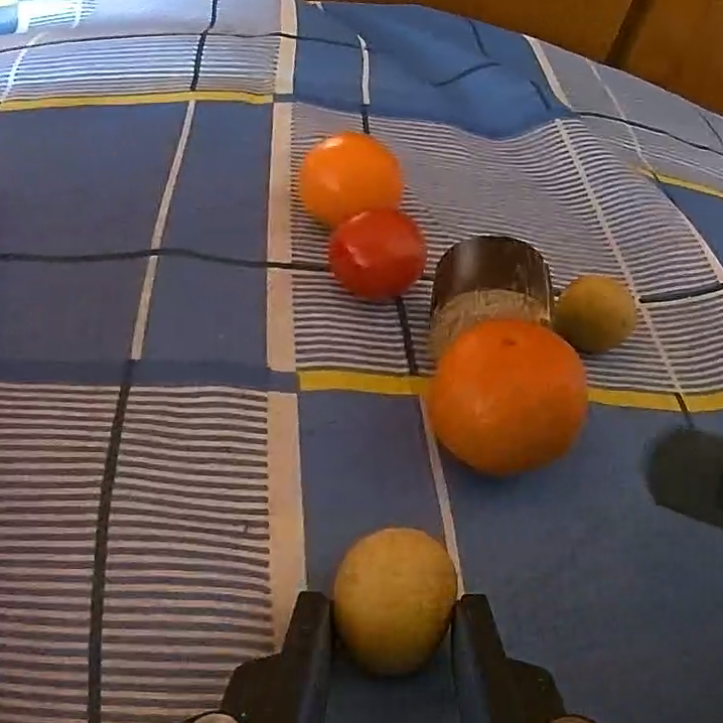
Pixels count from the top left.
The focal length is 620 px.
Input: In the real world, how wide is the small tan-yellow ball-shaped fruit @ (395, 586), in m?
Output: 0.023 meters.
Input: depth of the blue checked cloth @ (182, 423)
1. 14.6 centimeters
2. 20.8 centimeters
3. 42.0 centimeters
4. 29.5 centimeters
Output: 1.
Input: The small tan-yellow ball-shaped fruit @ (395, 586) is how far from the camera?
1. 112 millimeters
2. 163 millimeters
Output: 1.
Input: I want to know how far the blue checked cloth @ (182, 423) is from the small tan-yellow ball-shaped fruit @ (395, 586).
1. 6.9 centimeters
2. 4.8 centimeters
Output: 1.
